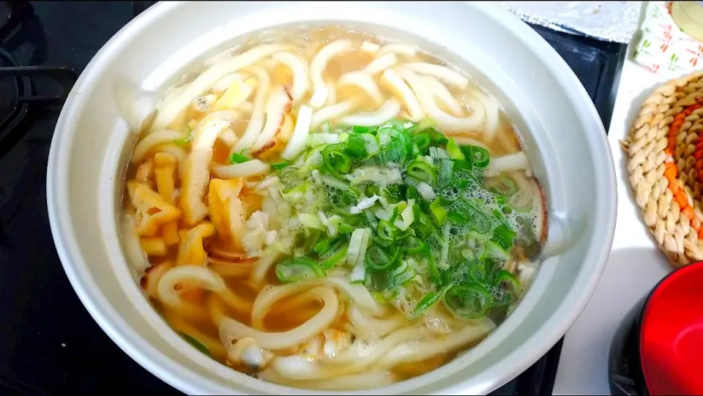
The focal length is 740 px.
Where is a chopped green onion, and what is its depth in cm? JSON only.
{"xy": [298, 269], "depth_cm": 34.3}
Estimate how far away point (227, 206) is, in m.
0.345
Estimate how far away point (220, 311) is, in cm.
34.0
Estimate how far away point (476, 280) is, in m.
0.344
